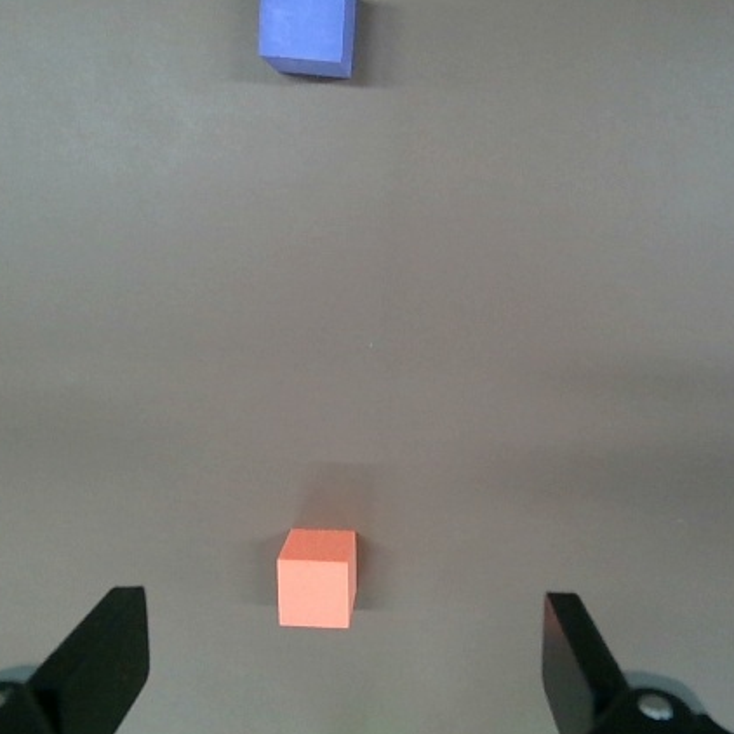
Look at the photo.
Which way in the image, up or down, should the robot move the orange block @ (315, 566) to put it at the blue block @ (308, 4)?
Up
Would the gripper be described as being to the right of the blue block @ (308, 4)?
Yes
to line up with the orange block @ (315, 566), should the gripper go left or right?
Left
